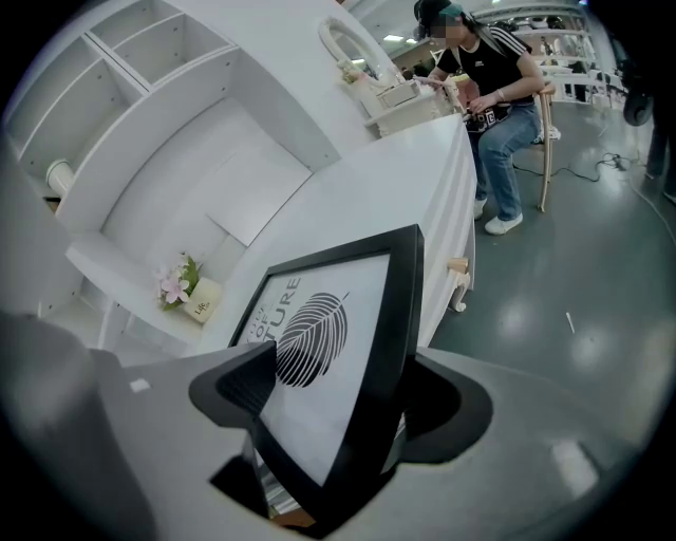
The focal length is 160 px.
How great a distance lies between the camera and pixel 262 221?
21.02 inches

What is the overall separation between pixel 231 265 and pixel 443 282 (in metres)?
0.61

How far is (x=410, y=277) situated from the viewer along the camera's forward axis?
9.1 centimetres

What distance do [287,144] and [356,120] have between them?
540 millimetres

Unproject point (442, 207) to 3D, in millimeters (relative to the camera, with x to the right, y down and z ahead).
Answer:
(102, -57, 131)

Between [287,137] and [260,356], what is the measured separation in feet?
2.24

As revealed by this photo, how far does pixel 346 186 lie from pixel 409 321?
25.4cm

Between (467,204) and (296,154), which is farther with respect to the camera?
(296,154)

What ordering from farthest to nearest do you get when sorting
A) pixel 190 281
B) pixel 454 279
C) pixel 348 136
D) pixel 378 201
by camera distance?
1. pixel 348 136
2. pixel 190 281
3. pixel 454 279
4. pixel 378 201

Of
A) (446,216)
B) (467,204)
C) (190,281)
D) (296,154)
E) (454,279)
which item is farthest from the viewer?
(296,154)

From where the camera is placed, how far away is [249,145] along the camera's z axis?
47.5 cm

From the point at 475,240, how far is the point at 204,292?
1240 millimetres

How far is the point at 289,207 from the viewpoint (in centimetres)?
46.4

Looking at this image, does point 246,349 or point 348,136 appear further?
point 348,136

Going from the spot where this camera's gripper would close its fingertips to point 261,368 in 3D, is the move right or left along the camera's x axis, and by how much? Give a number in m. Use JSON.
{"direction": "left", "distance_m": 0.039}

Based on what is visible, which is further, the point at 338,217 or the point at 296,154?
the point at 296,154

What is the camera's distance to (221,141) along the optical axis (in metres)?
0.41

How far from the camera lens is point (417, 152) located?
0.611ft

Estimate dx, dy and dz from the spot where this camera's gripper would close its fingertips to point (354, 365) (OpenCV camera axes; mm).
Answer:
(18, 3, -24)

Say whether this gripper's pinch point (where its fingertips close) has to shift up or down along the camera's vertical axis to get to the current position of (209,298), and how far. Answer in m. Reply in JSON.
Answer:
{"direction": "down", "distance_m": 0.031}

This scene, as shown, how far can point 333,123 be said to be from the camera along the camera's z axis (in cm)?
66.2

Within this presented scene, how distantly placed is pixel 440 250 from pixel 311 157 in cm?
59.0

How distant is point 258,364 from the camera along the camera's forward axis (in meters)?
0.08

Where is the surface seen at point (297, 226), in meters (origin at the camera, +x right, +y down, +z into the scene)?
(-0.074, -0.078, 0.296)

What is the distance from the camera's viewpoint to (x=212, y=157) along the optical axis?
0.41 m

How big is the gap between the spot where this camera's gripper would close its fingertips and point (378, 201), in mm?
153

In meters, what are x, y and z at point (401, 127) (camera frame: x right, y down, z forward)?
(0.370, -0.783, 0.682)
